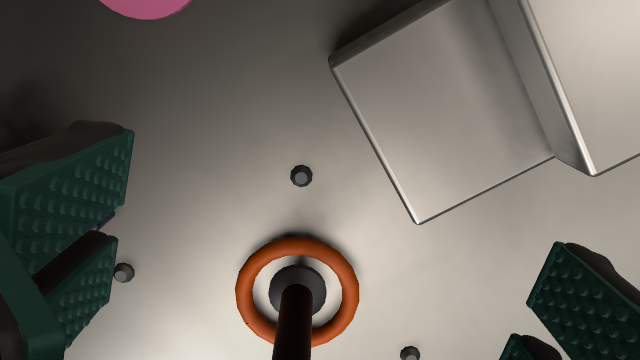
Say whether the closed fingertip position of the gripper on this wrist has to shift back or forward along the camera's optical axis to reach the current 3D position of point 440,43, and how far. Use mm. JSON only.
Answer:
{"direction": "forward", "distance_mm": 183}

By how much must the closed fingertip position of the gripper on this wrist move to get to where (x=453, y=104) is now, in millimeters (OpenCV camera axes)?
(91, -77, 195)

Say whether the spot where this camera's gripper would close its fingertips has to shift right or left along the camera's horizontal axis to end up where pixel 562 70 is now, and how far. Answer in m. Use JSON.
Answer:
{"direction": "right", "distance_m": 0.138}

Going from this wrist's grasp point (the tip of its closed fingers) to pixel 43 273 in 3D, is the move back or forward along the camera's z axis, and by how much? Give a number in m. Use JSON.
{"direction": "back", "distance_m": 0.027}

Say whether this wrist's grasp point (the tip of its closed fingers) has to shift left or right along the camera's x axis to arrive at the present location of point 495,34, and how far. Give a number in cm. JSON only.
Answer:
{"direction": "right", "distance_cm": 11.5}

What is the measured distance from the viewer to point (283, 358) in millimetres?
358

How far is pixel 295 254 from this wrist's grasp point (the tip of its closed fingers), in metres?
0.329

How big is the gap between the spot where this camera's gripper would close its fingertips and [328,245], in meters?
0.333

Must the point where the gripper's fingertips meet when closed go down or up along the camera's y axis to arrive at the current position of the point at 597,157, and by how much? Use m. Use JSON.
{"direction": "up", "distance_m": 0.039}

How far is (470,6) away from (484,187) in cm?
12.7

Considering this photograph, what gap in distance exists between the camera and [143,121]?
0.428 meters

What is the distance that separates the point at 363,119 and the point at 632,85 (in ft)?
0.530

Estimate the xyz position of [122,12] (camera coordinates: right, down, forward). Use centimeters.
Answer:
(-16.7, -14.2, 39.2)

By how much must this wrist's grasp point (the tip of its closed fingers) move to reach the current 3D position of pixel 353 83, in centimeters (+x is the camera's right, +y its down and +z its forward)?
(2.1, -9.1, 19.1)

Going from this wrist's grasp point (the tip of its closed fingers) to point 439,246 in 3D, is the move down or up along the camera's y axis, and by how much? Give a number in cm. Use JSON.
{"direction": "down", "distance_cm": 4.2}

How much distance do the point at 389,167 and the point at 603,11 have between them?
158 millimetres

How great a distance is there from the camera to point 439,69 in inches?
12.40

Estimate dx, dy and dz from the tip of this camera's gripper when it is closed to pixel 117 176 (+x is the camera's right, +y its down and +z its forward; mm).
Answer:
(-51, -26, -15)

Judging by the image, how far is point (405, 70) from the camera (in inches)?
12.41

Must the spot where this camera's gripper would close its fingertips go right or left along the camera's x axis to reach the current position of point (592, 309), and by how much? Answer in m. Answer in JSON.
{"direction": "right", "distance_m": 0.059}
